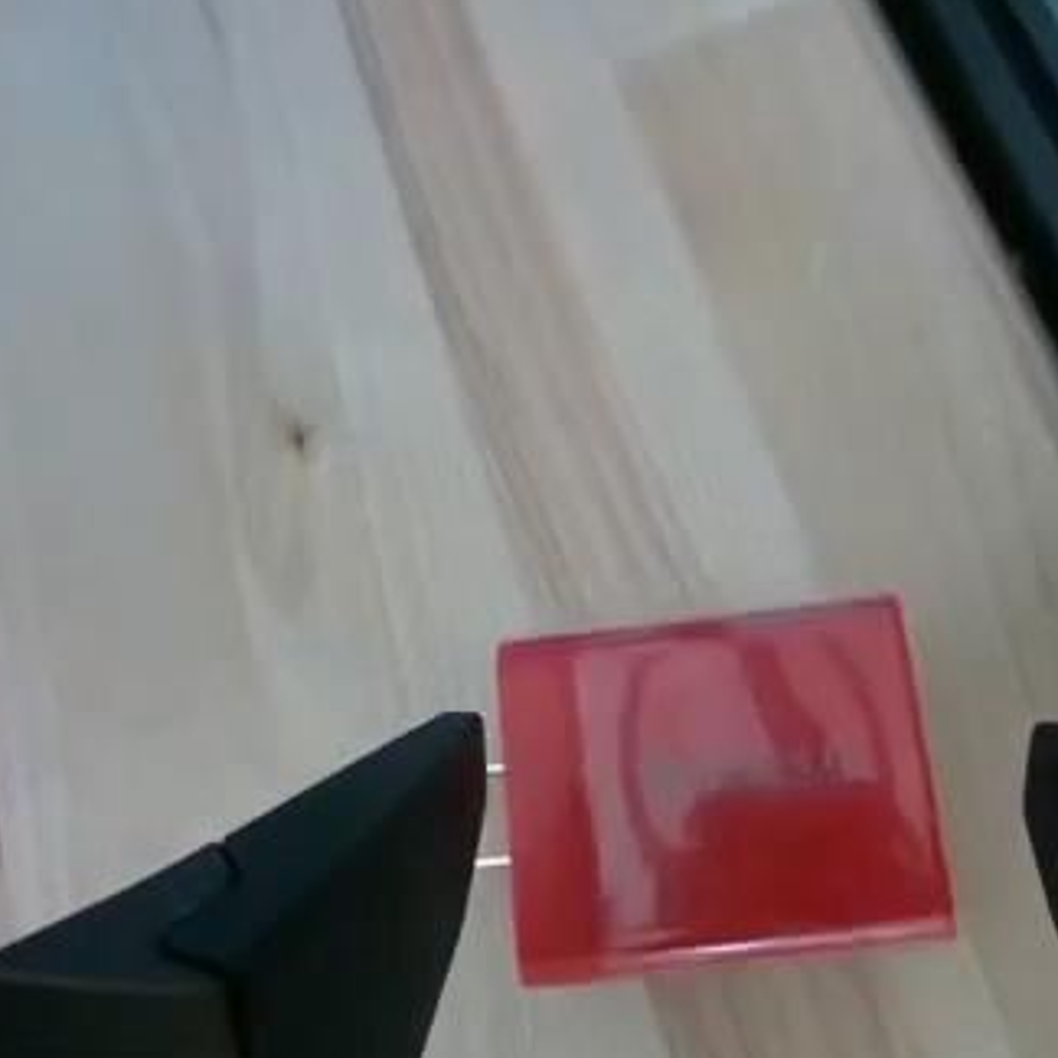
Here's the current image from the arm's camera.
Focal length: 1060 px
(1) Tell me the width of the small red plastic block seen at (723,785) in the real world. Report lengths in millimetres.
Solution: 56 mm
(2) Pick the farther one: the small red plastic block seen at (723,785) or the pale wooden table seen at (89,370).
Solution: The pale wooden table
